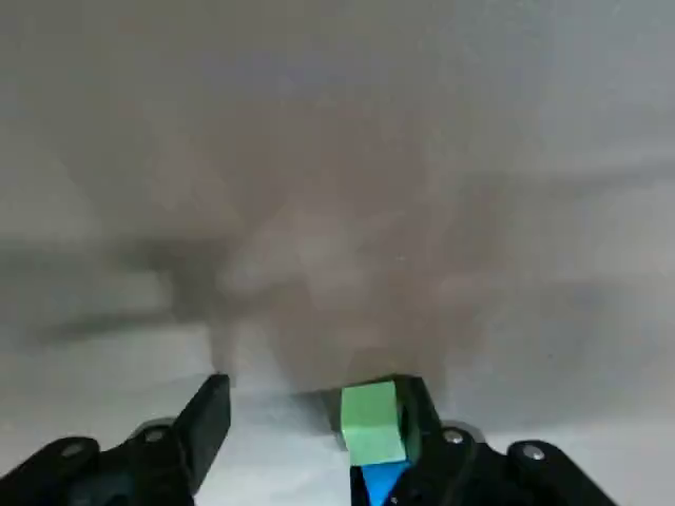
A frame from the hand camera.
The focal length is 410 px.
### How far off is the green cube seen at [371, 423] from whoever took this picture? A rough figure will do.
about 13 centimeters

### How far off is the point at [274, 404] from whoever took this picture? A rough figure will do.
about 16 centimeters

### How far off is the point at [612, 102] from whoever took this picture? A rough figure will do.
about 11 centimeters

### How far off is the point at [194, 336] from whoever took this picture? A rough figure will do.
about 14 centimeters

### How far off is the point at [335, 82] from whoever took this picture? A rough figure will do.
about 11 centimeters

### How far off is the point at [44, 336] from whoever took this picture? A rough figure will do.
about 15 centimeters

